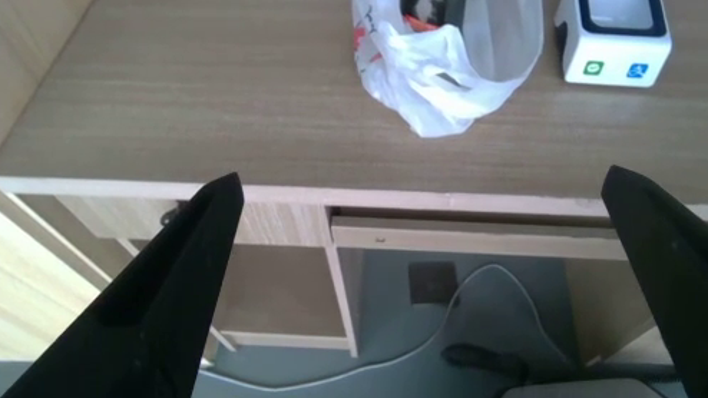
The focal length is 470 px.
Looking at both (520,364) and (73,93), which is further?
(520,364)

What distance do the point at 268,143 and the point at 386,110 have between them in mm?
124

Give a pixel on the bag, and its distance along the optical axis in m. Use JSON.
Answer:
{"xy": [446, 29], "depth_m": 0.373}

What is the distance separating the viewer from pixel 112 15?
0.60 metres

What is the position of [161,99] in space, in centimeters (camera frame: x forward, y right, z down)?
(51.1, -20.2, -10.5)

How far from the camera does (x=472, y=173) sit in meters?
0.44

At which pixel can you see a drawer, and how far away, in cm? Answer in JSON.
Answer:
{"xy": [492, 234], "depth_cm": 51.9}

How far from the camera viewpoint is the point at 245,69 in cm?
53.4

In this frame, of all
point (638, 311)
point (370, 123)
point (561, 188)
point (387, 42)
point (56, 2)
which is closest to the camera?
point (387, 42)

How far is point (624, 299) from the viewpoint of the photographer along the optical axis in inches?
32.85

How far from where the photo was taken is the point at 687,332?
91mm

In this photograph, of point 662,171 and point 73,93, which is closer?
point 662,171

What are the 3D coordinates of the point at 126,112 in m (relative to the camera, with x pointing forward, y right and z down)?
(0.501, -0.233, -0.089)

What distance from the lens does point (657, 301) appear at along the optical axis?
0.10m

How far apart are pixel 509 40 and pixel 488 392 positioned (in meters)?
0.77

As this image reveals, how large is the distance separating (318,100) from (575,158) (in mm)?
265

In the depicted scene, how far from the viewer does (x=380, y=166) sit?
1.476 ft

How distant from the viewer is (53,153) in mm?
473

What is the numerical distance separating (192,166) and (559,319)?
0.92 metres
